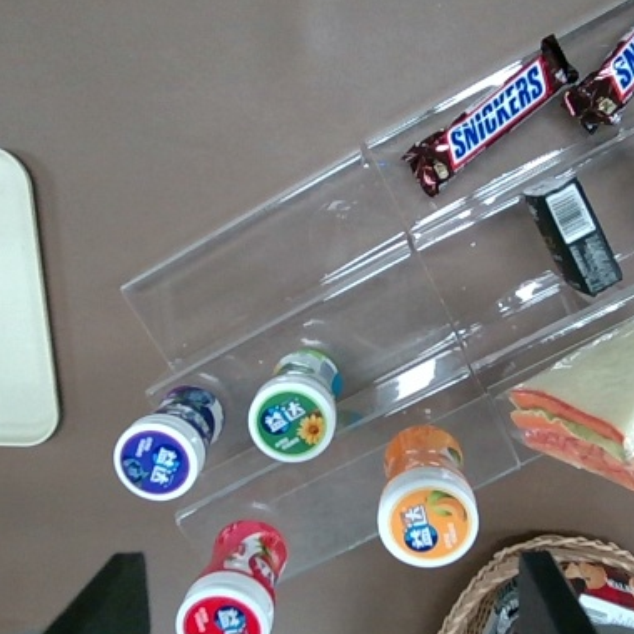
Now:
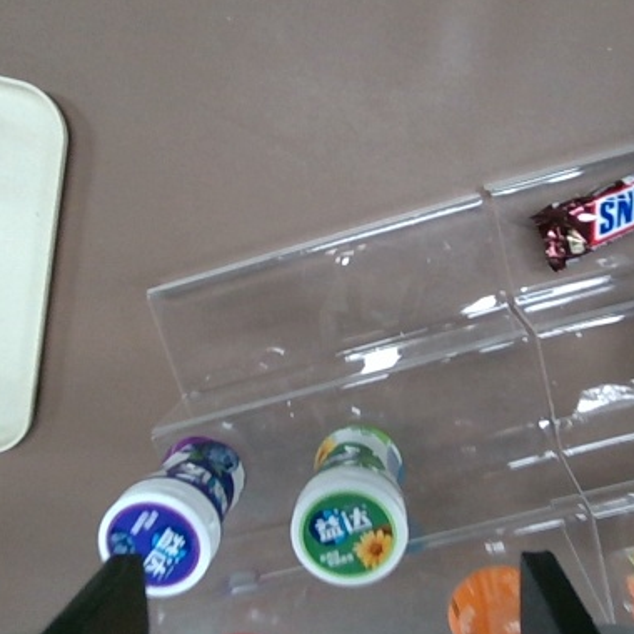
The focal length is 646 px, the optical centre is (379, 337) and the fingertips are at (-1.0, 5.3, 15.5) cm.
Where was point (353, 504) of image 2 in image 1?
[288, 400]
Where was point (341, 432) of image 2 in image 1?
[284, 358]
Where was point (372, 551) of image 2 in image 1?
[311, 431]
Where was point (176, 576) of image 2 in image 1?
[176, 482]
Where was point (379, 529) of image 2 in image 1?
[312, 414]
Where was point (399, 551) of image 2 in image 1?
[331, 427]
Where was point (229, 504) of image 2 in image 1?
[211, 430]
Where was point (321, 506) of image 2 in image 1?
[265, 406]
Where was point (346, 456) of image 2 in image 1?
[286, 372]
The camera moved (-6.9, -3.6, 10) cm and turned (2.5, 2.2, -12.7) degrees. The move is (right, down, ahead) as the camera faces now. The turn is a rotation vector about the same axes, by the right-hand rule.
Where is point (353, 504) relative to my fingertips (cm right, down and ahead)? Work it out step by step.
In image 1: (288, 400)
Lens distortion: small
With the camera's turn undone = (288, 400) rotated by (-2.5, -2.2, 12.7) degrees = (247, 404)
Disparity in x = 247 - 353 = -106 px
Pixels from centre = 247 - 379 = -132 px
Depth = (focal length × move right - pixels from centre × move ahead) / disparity = (646 × (-6.9) - (-132) × 10) / (-106) = (-4457.4 - (-1320)) / (-106) = -3137.4 / (-106) = 29.6 cm
Right of the camera = (x - centre x) × depth / focal length = (353 - 379) × 29.6 / 646 = -1.2 cm
Down from the camera = (y - centre y) × depth / focal length = (504 - 337) × 29.6 / 646 = 7.7 cm
From the fingertips = (right, down, depth) - fingertips = (-1.2, 7.7, 29.6) - (-1.0, 5.3, 15.5) = (-0.2, 2.4, 14.1) cm
Would the fingertips close on that exact spot? no
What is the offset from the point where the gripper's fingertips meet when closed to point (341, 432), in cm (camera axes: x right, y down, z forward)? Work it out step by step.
In image 1: (284, 358)
Lens distortion: small
With the camera's turn undone = (284, 358) rotated by (-2.5, -2.2, 12.7) degrees = (253, 362)
Disparity in x = 253 - 341 = -88 px
Pixels from centre = 253 - 379 = -126 px
Depth = (focal length × move right - pixels from centre × move ahead) / disparity = (646 × (-6.9) - (-126) × 10) / (-88) = (-4457.4 - (-1260)) / (-88) = -3197.4 / (-88) = 36.3 cm
Right of the camera = (x - centre x) × depth / focal length = (341 - 379) × 36.3 / 646 = -2.1 cm
Down from the camera = (y - centre y) × depth / focal length = (432 - 337) × 36.3 / 646 = 5.3 cm
From the fingertips = (right, down, depth) - fingertips = (-2.1, 5.3, 36.3) - (-1.0, 5.3, 15.5) = (-1.1, 0.0, 20.8) cm
Would the fingertips close on that exact spot? no
